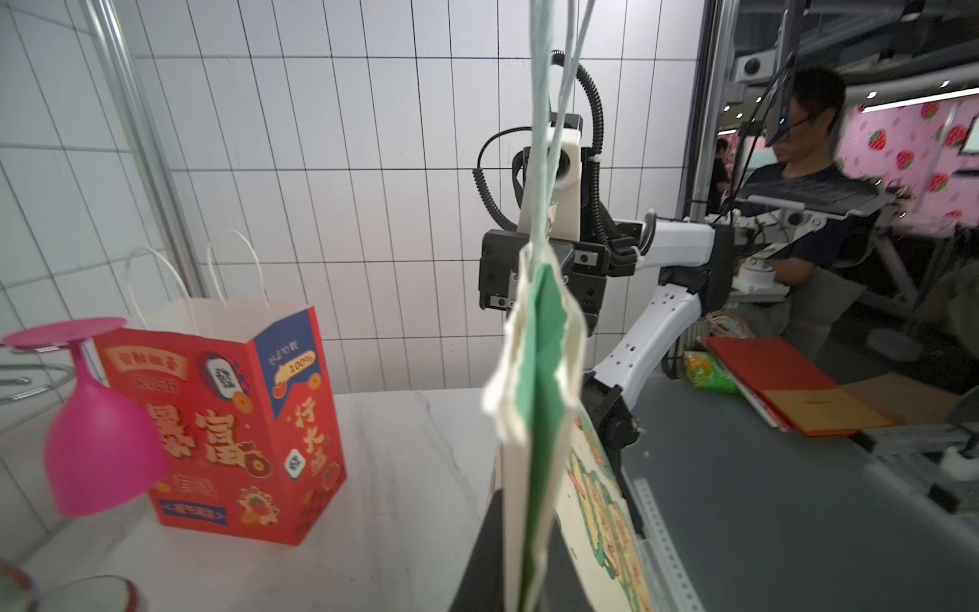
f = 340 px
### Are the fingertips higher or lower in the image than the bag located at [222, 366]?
Lower.

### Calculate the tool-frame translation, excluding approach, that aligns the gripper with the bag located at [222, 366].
300 mm left, 127 mm down.

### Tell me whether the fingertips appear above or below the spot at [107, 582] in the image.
Above.

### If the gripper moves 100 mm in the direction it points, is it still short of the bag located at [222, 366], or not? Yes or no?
Yes.

